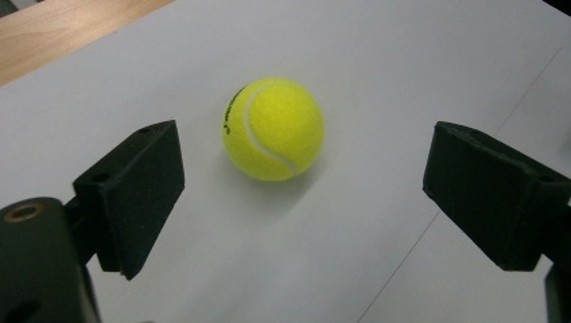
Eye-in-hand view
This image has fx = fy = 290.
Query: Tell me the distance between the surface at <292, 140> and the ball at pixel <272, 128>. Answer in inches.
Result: 0.5in
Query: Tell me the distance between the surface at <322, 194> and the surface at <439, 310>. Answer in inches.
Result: 4.2in
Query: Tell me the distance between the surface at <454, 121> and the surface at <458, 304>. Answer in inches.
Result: 5.9in
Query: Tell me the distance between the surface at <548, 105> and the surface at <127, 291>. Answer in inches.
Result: 15.2in
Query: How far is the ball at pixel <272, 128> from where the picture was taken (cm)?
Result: 16.3cm
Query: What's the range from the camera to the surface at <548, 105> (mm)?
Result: 278mm
